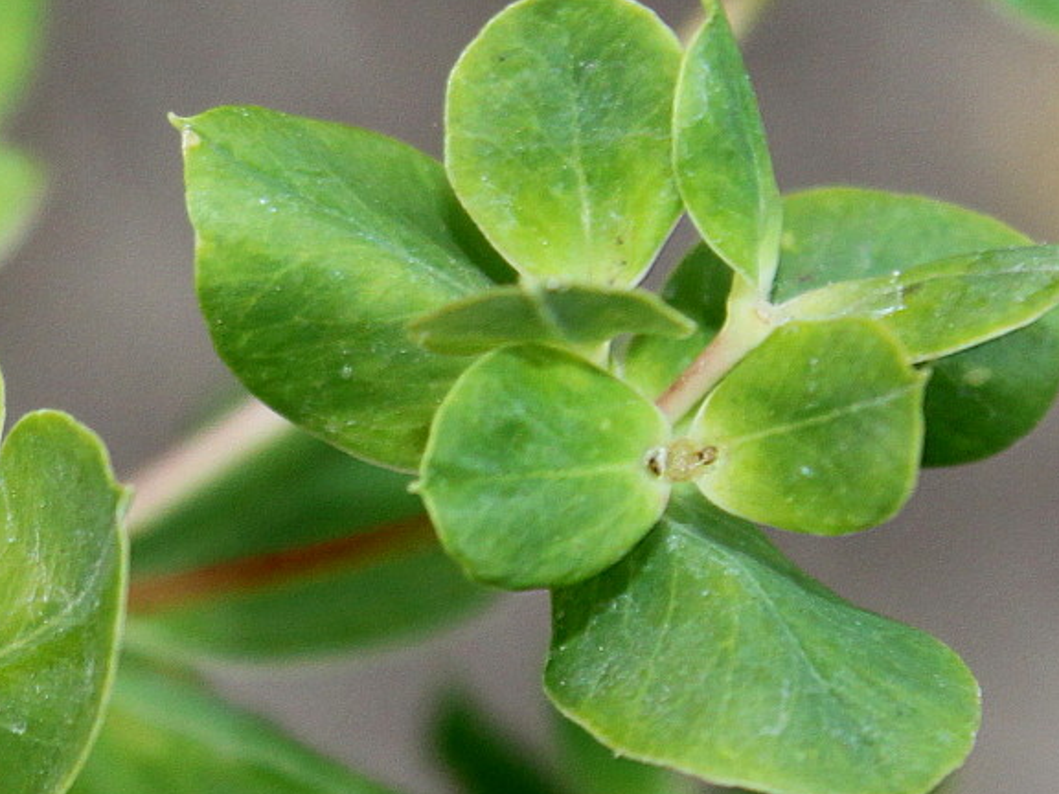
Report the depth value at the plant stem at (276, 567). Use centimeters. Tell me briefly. Depth: 11.5 centimeters.
